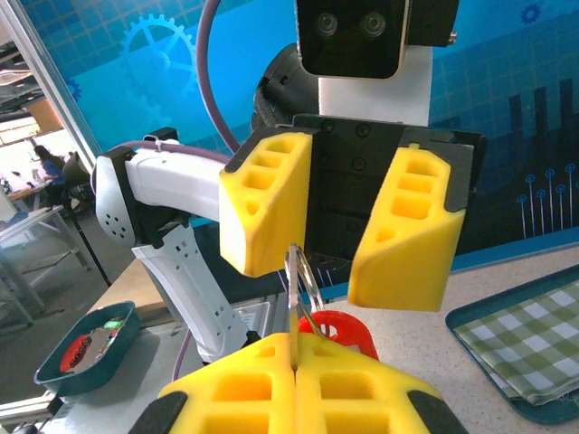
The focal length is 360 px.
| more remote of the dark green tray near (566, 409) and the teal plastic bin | The teal plastic bin |
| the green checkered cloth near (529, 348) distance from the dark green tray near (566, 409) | 0.095 metres |
